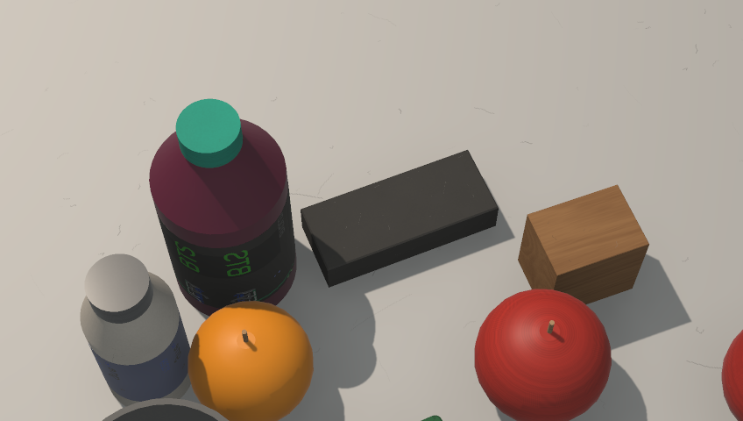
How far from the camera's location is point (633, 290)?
0.73 m

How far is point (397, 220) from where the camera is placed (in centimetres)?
72.4

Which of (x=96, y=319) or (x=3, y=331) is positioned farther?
(x=3, y=331)

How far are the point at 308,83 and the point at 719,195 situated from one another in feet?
0.82

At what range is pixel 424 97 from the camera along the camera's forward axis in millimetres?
791

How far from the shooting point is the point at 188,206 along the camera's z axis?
0.63 meters

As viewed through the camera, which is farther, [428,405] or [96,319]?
[428,405]

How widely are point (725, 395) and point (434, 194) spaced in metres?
0.19

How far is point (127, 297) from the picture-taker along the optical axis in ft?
2.00

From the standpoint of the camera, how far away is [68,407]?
695mm

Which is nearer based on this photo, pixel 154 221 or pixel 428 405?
pixel 428 405

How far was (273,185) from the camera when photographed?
0.64 meters

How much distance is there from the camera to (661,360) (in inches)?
27.85

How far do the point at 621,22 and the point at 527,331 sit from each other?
25.7cm

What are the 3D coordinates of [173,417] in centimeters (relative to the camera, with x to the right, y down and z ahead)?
(-9.1, 9.5, 61.0)

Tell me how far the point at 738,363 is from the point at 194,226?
0.907ft

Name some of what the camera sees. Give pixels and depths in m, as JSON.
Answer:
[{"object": "bottle", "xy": [135, 331], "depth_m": 0.622}]

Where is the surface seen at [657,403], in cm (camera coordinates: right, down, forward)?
(15.1, 10.1, 69.6)
